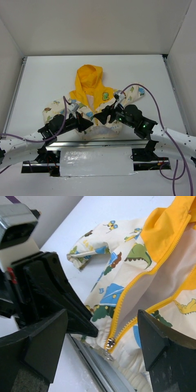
1. left/right distance from the fingertips to the metal slider located at <110, 342>
[m]
Best guess: 0.009m to the right.
